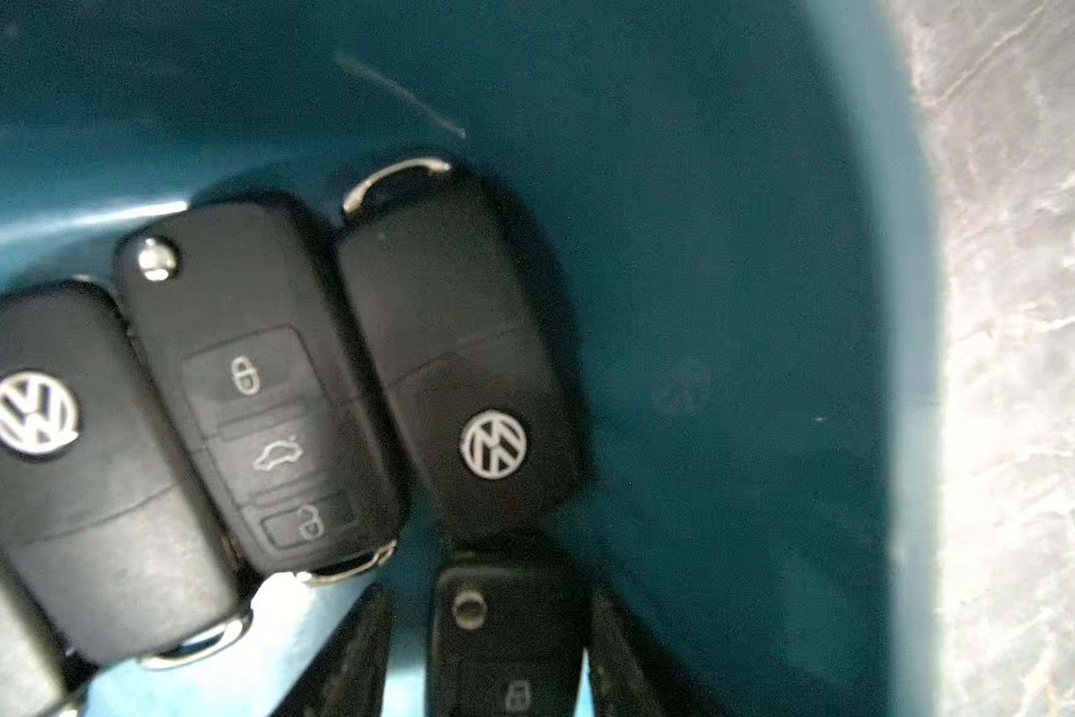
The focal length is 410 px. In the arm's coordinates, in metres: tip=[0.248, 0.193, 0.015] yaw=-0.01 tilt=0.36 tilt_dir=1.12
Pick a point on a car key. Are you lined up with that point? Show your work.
Car key: at (509, 667)
Going straight down, the gripper lands at: (495, 602)
Error right in the image ≈ 0.001 m
Error up in the image ≈ -0.006 m
Image right, in the arm's axes = (cos(yaw), sin(yaw)) = (cos(-0.01), sin(-0.01)) = (1.000, -0.010)
Image up, in the arm's axes = (-sin(yaw), cos(yaw)) = (0.010, 1.000)
Move = error right * image right + error up * image up = 0.001 * (1.000, -0.010) + (-0.006) * (0.010, 1.000) = (0.001, -0.006) m
New position = tip + move = (0.248, 0.193) + (0.001, -0.006) = (0.249, 0.187) m
Distance to move = sqrt(0.001^2 + (-0.006)^2) = 0.006 m
Lined up (within 0.02 m)? 0.006 < 0.02, so yes
